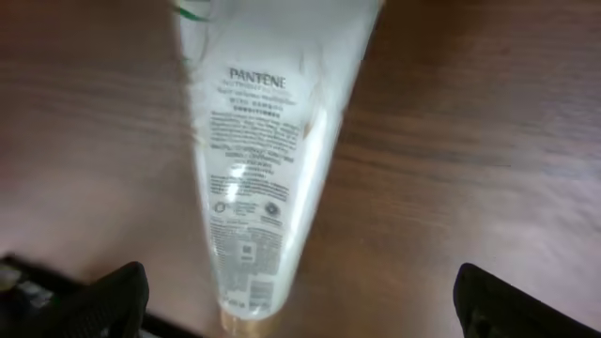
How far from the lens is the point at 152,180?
230 millimetres

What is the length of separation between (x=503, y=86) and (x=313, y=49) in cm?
6.7

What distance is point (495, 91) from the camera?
103 millimetres

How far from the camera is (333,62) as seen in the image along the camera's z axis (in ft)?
0.388

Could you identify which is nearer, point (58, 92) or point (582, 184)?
point (582, 184)

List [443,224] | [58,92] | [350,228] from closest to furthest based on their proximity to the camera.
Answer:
[443,224], [350,228], [58,92]

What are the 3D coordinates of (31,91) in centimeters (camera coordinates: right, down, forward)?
(-20.8, -6.0, 23.6)

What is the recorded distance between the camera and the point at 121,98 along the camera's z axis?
0.192 m

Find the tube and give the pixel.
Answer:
(254, 160)

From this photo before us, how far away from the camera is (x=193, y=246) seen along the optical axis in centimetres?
26.1

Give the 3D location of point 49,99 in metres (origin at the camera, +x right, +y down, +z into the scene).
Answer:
(-0.191, -0.052, 0.232)

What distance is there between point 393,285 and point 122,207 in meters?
0.242

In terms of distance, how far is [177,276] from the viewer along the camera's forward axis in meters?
0.314

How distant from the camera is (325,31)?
11.2 cm

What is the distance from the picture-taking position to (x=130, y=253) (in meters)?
0.337

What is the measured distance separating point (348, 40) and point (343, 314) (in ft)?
0.616

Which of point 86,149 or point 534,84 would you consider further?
point 86,149

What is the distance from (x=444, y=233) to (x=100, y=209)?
1.022 feet
